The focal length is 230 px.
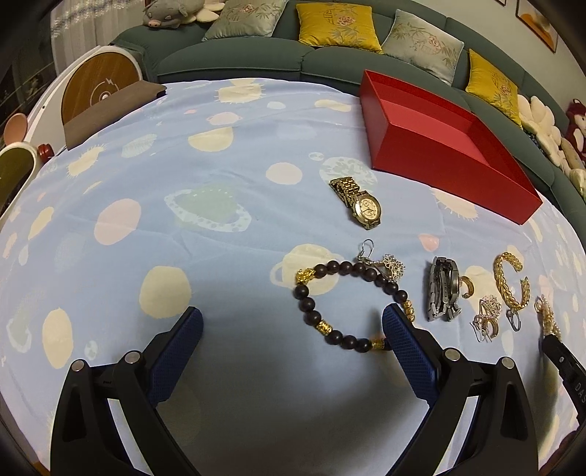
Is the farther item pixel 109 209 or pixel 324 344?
pixel 109 209

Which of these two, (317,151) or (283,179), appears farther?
(317,151)

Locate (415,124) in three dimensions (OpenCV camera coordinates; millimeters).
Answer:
(186, -187, 276)

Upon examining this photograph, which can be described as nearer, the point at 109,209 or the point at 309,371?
the point at 309,371

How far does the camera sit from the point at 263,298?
0.12 meters

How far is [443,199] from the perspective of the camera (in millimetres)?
183

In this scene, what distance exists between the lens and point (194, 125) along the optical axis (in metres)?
0.22

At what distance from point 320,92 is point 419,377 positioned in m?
0.37

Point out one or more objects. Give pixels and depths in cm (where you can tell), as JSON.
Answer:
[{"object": "dark bead bracelet", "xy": [302, 292]}, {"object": "red box", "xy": [440, 147], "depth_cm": 15.2}]

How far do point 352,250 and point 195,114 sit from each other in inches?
9.98

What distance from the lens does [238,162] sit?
183mm

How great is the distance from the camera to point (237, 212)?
0.15 metres

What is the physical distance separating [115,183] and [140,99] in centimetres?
24.0

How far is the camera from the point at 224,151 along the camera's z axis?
0.620ft

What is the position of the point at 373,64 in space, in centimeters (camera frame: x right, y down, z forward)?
(30.5, -70.4, 62.9)

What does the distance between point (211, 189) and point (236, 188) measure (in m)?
0.02

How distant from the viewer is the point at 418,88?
27.7 cm

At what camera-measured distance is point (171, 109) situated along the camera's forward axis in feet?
0.81
